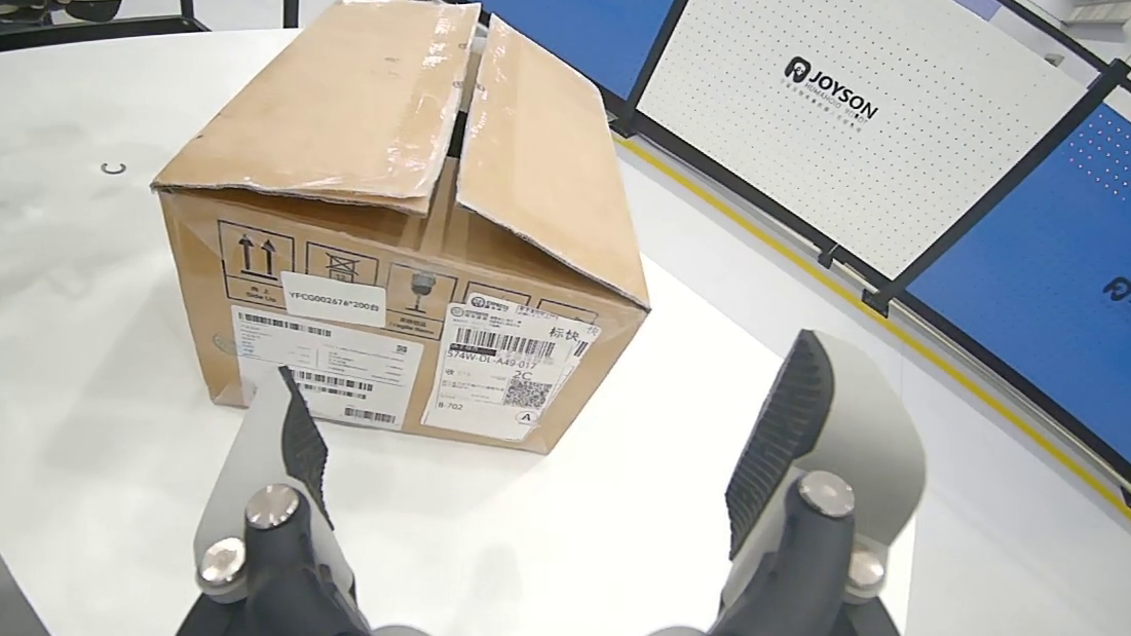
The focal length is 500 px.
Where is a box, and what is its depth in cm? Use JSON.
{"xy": [463, 296], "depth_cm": 26.1}
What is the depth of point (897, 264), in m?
2.213
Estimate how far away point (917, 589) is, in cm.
124.2
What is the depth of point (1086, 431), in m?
2.054
